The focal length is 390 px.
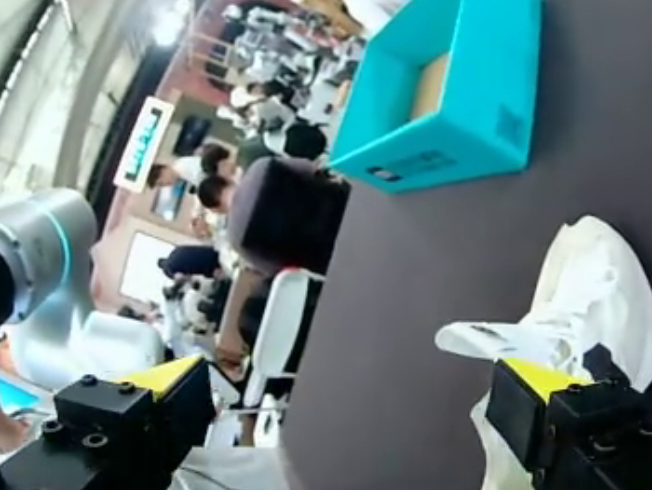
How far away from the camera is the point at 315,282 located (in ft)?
4.976

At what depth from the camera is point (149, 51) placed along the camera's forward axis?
5597 millimetres

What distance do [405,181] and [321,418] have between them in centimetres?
49.8

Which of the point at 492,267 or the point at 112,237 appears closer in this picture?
the point at 492,267

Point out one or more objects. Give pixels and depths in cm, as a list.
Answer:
- shoe [567, 323]: 23.5 cm

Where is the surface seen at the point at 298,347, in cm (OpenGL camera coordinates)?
(-10.6, -39.5, -147.9)

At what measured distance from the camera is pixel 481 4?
0.399 m

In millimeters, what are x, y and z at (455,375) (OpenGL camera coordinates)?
(155, -161, -441)

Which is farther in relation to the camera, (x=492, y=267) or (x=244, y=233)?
(x=244, y=233)

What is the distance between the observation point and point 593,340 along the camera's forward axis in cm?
22.5

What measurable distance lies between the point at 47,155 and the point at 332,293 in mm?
6398

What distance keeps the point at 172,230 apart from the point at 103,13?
12.553 ft

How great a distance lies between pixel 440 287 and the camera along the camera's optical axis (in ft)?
1.727

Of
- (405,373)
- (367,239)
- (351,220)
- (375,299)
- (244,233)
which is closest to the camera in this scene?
(405,373)

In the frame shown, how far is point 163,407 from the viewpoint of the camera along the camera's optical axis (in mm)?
81

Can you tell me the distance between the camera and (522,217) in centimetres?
41.1

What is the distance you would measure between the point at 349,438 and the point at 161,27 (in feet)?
22.467

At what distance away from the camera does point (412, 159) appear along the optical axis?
0.530 m
